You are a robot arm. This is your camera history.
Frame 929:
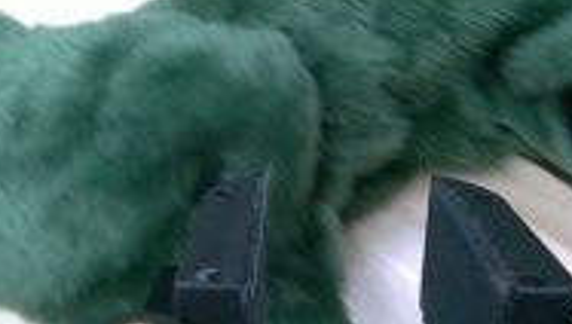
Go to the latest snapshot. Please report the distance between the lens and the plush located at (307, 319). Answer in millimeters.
114 millimeters
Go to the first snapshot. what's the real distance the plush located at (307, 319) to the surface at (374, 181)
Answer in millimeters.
64 millimeters
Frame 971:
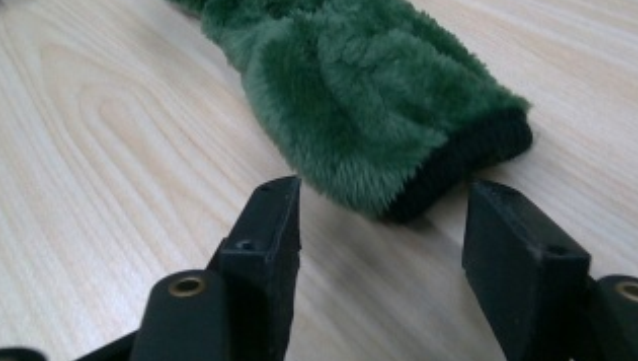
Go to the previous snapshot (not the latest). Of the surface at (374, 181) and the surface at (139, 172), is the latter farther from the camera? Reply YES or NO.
NO
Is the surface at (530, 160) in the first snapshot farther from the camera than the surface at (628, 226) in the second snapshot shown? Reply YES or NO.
YES
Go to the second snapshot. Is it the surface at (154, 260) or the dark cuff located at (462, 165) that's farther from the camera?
The surface at (154, 260)
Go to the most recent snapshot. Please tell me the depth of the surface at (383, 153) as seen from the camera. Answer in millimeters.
100 millimeters
